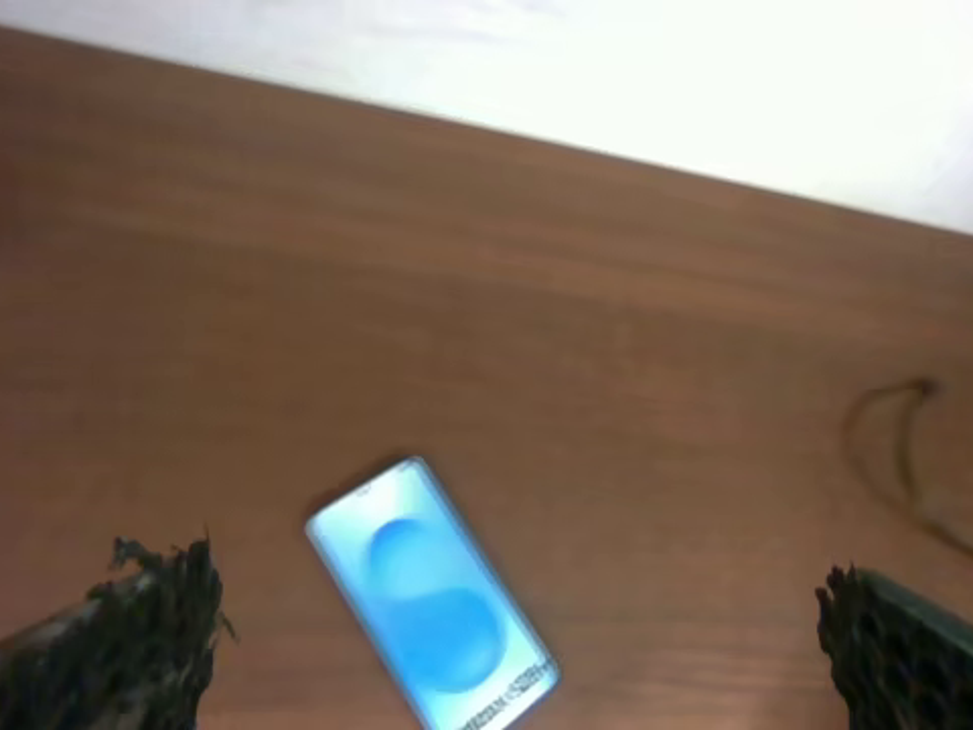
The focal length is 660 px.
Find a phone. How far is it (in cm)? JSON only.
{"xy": [444, 625], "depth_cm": 37.5}
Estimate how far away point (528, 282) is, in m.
0.50
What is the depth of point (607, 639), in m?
0.40
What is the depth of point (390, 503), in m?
0.39
